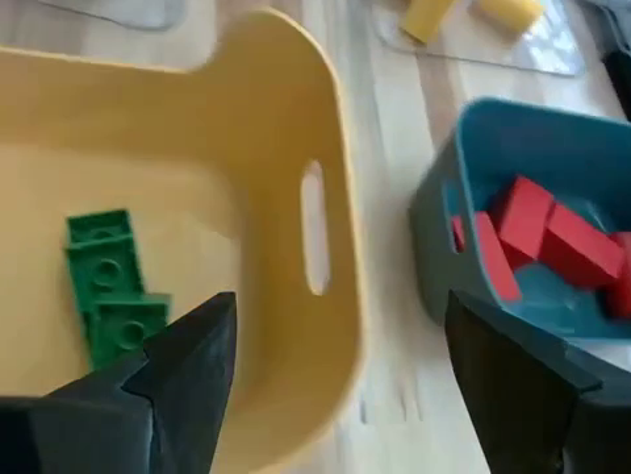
Query: Teleop check — nudging the hand 10 centimetres forward, would it still be short of the yellow tray near (23,138)?
Result: yes
Query: I need the approach-axis distance from the fingertips to the red block near (581,254). Roughly is fine.
Result: about 18 centimetres
Query: What's the lateral misalignment of the yellow tray near (23,138) relative to the jaws? Roughly is fine.
Result: left: 17 centimetres
Query: I'm aiming for the red block near (581,254): left or right from here?
Result: right
Query: On the wrist camera, does the arm need to shift up or down to be pointed dead at the yellow tray near (23,138)?
Result: up
